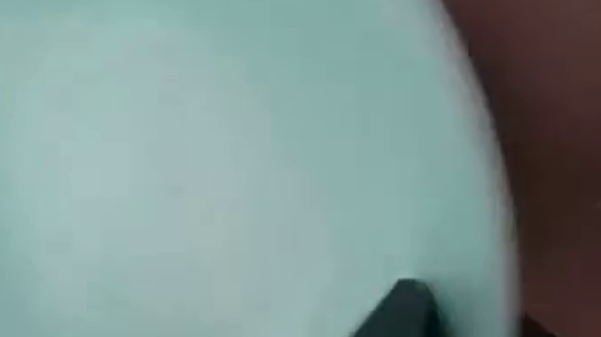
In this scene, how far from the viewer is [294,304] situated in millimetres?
130

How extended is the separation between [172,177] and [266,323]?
0.041 m

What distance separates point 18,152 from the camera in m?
0.146

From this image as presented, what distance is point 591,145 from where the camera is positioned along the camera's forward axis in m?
0.127

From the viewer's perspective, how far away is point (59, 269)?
14.8 cm

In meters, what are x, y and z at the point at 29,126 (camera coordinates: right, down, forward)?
(-0.062, -0.009, 0.144)

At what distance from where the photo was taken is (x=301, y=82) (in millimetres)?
128

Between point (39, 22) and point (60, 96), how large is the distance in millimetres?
17

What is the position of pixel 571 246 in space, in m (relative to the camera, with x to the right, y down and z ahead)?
(0.067, 0.019, 0.133)

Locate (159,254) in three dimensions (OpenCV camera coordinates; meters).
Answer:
(-0.033, 0.021, 0.142)

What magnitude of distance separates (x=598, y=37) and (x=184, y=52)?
0.307 feet

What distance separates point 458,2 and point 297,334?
0.276 feet

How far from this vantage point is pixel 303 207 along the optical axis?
129 mm

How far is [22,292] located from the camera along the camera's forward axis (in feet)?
0.490

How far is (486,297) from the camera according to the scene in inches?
3.30

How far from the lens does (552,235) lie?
134 millimetres

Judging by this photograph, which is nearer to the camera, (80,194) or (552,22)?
(552,22)

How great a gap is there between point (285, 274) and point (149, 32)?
62 millimetres

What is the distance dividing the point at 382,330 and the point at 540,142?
0.243ft
